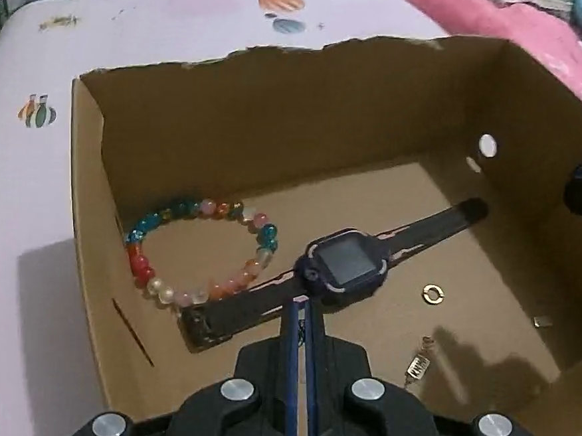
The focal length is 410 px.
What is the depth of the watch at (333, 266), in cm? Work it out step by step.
Physical span ≈ 4.3 cm
Opposite edges: (321, 238), (349, 303)
Span in the image = sqrt((349 - 321)^2 + (303 - 238)^2) = 71 px
Distance from the camera = focal length * physical span / span in the image = 410 * 4.3 / 71 = 24.8 cm
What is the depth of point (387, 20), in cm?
48.8
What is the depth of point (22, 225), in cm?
23.4
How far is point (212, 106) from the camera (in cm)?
21.3
